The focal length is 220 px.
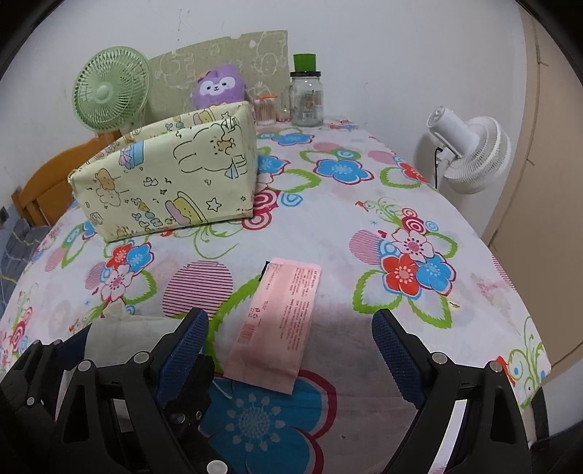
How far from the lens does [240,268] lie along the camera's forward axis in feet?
0.560

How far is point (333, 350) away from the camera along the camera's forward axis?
12.0 centimetres

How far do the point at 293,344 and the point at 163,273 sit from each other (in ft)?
0.417

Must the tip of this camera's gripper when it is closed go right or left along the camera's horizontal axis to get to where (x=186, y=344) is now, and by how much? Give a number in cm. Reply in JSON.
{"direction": "left", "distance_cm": 4.5}

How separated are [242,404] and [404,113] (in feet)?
2.658

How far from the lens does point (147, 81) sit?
308mm

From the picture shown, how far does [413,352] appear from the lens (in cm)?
7.0

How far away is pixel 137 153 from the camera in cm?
14.2

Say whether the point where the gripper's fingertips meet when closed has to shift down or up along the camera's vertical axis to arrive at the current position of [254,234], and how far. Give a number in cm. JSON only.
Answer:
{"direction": "up", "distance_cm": 5.0}

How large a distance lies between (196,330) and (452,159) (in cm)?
74.7

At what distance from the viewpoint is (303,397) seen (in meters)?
0.101

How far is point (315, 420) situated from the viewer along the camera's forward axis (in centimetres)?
9.1

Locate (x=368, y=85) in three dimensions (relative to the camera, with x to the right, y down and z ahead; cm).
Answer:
(23.6, -49.0, 50.6)

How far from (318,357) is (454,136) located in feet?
2.205

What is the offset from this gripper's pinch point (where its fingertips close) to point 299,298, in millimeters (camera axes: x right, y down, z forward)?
(5, -6, 9)

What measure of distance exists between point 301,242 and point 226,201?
0.076m

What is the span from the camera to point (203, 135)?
0.147m

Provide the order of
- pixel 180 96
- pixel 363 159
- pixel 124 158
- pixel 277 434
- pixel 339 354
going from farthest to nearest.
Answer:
pixel 180 96, pixel 363 159, pixel 124 158, pixel 339 354, pixel 277 434

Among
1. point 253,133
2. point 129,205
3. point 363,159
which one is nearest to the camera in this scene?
point 129,205

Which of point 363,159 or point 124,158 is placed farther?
point 363,159

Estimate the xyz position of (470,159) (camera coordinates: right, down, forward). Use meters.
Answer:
(0.516, -0.257, 0.446)

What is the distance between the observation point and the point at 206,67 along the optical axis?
0.437 meters

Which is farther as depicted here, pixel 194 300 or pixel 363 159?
pixel 363 159

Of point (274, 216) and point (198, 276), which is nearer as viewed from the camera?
point (198, 276)

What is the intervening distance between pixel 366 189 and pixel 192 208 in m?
0.191

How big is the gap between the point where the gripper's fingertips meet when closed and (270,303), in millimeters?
15

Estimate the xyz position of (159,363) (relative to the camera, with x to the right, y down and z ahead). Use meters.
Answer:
(-0.048, 0.042, 0.065)
